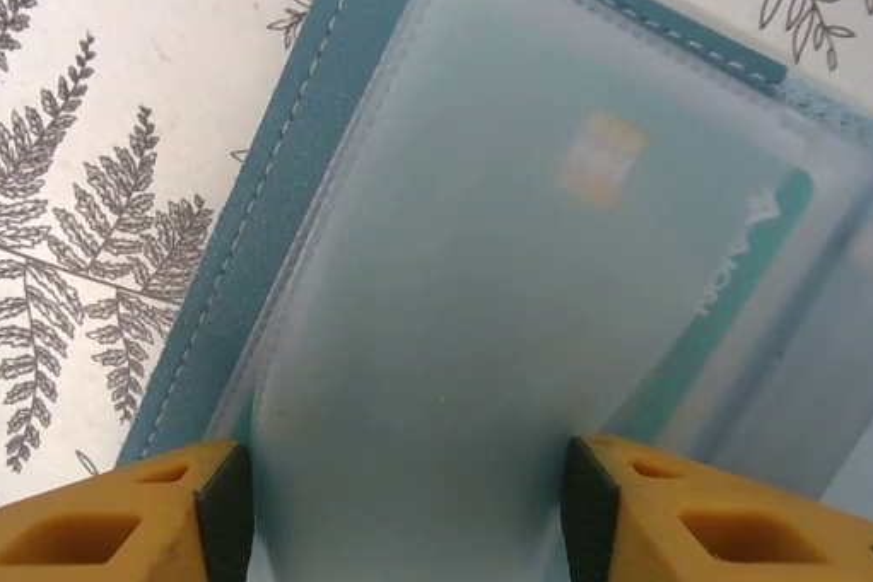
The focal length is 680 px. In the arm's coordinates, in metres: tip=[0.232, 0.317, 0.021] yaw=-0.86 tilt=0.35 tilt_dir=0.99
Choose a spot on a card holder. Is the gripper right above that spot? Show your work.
Card holder: pixel (304, 178)
Spot straight below the gripper: (410, 467)
Offset right in the image ≈ -0.014 m
Offset up in the image ≈ 0.040 m
Image right, in the arm's axes = (cos(yaw), sin(yaw)) = (cos(-0.86), sin(-0.86)) = (0.652, -0.758)
Image up, in the arm's axes = (-sin(yaw), cos(yaw)) = (0.758, 0.652)
Move = offset right × image right + offset up × image up = -0.014 × (0.652, -0.758) + 0.040 × (0.758, 0.652) = (0.021, 0.037) m
Target = tip + move = (0.232, 0.317) + (0.021, 0.037) = (0.253, 0.354) m
Length of the move = √(0.021² + 0.037²) = 0.043 m
Lined up (within 0.02 m)? 0.043 ≥ 0.02, so no
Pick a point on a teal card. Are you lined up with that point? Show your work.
Teal card: pixel (745, 267)
Spot straight below the gripper: (410, 467)
Offset right in the image ≈ 0.044 m
Offset up in the image ≈ 0.030 m
Image right, in the arm's axes = (cos(yaw), sin(yaw)) = (cos(-0.86), sin(-0.86)) = (0.652, -0.758)
Image up, in the arm's axes = (-sin(yaw), cos(yaw)) = (0.758, 0.652)
Move = offset right × image right + offset up × image up = 0.044 × (0.652, -0.758) + 0.030 × (0.758, 0.652) = (0.051, -0.014) m
Target = tip + move = (0.232, 0.317) + (0.051, -0.014) = (0.283, 0.303) m
Length of the move = √(0.051² + (-0.014)²) = 0.053 m
Lined up (within 0.02 m)? 0.053 ≥ 0.02, so no
